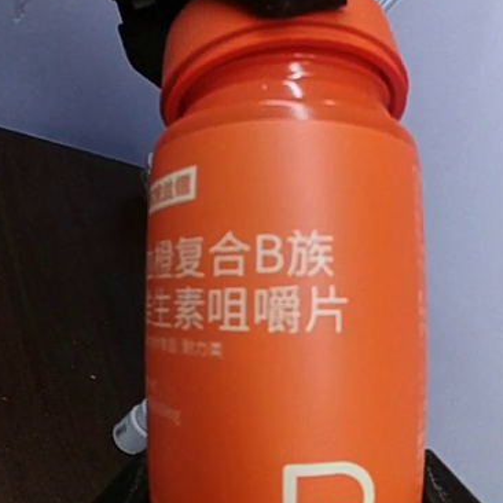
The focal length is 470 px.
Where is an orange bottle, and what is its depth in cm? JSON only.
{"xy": [286, 260], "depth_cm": 6.7}
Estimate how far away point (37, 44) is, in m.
0.549
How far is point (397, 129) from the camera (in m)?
0.079
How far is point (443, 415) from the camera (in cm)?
62.1
